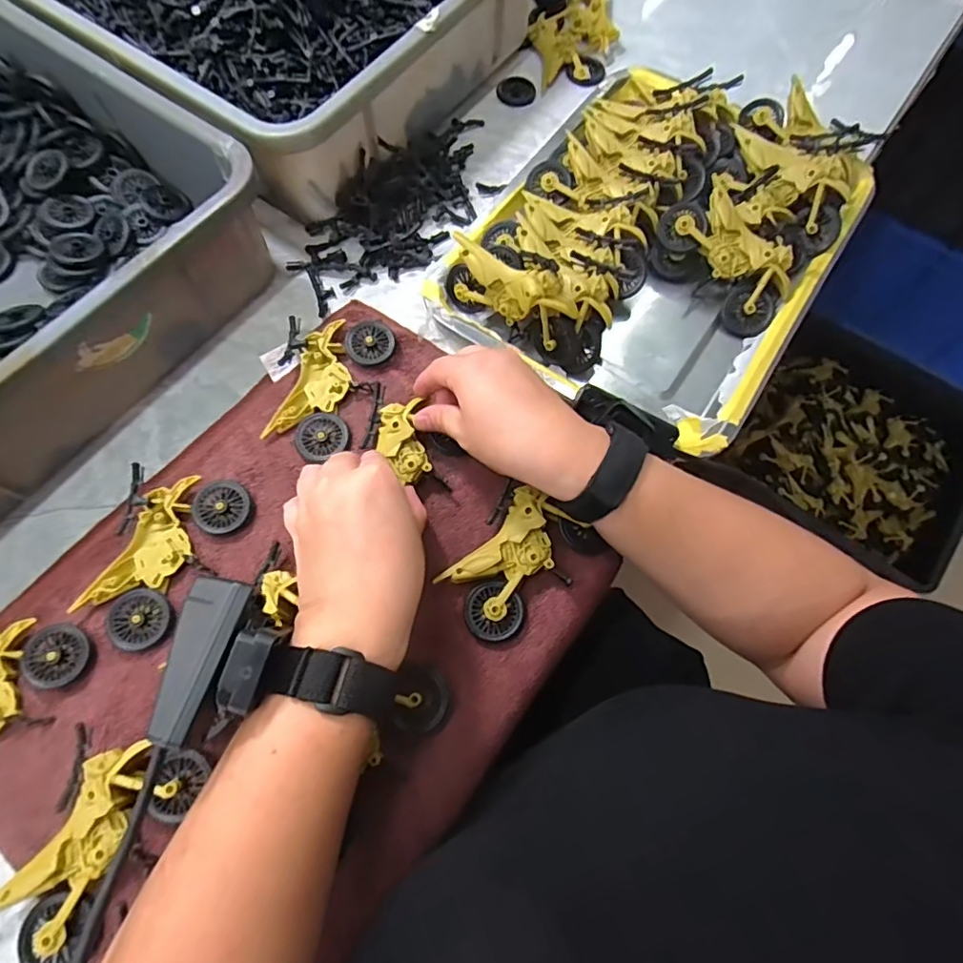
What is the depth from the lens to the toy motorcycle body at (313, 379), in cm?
40.5
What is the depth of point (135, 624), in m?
0.339
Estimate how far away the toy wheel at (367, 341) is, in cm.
41.7
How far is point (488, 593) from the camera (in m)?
0.340
